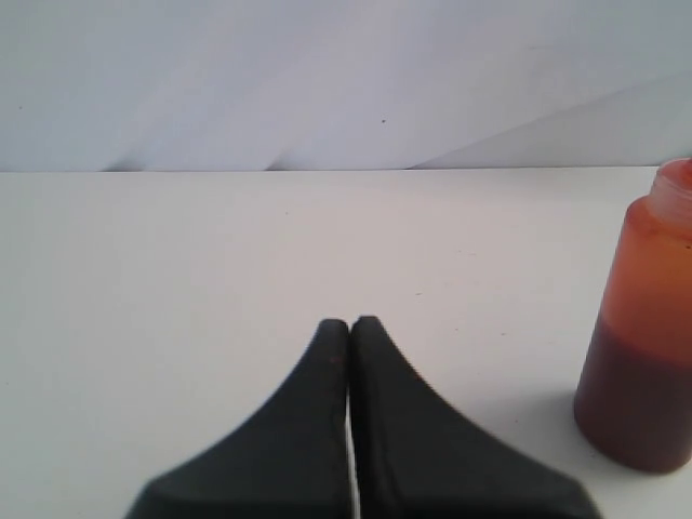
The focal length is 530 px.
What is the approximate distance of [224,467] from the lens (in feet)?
0.212

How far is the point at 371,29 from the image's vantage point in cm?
56.0

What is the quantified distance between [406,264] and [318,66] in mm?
249

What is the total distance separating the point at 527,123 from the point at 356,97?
7.86 inches

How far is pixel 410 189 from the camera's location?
60.7 cm

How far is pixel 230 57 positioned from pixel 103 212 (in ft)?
0.721

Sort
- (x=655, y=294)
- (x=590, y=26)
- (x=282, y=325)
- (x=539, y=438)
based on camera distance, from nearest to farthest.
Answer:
(x=655, y=294)
(x=539, y=438)
(x=282, y=325)
(x=590, y=26)

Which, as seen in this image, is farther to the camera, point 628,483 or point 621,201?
point 621,201

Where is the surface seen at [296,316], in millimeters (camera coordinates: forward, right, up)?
(424, -38, -65)

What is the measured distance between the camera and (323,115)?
0.616m

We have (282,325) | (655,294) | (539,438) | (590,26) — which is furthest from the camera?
(590,26)

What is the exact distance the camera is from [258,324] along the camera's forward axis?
1.368 ft

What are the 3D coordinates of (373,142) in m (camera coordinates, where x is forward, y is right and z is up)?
(0.633, 0.035, 0.111)

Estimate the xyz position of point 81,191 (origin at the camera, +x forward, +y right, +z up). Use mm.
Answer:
(637, -312, 52)

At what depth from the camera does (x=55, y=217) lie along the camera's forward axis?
1.916 ft

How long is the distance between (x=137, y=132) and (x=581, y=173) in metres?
0.523

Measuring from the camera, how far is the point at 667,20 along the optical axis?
55.9 cm

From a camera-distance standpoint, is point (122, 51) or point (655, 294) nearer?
point (655, 294)

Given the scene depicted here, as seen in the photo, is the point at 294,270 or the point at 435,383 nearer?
the point at 435,383

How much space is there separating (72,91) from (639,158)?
0.666 m

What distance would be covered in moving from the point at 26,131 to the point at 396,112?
0.439 m

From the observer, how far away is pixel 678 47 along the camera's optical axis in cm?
57.7

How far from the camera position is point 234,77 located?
23.35 inches
